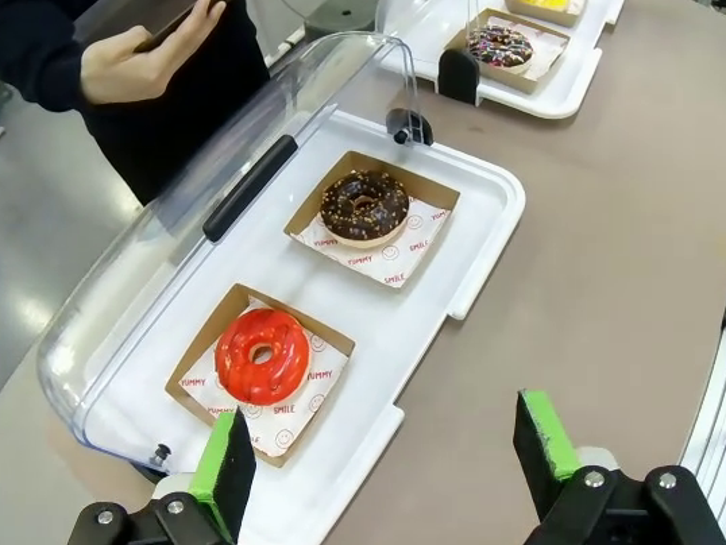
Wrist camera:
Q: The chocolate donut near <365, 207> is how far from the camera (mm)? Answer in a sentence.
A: The distance between the lens and the chocolate donut near <365, 207> is 495 mm.
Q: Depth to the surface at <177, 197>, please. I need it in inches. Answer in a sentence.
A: The estimated depth of the surface at <177, 197> from the camera is 14.3 in.
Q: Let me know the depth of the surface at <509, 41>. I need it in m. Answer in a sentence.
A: The depth of the surface at <509, 41> is 0.606 m.
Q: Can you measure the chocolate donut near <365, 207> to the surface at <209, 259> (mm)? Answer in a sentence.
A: The real-world distance between the chocolate donut near <365, 207> and the surface at <209, 259> is approximately 185 mm.
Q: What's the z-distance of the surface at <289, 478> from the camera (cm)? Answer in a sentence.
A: The surface at <289, 478> sits 40.4 cm from the camera.
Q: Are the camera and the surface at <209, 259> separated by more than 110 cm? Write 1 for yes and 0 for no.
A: 0
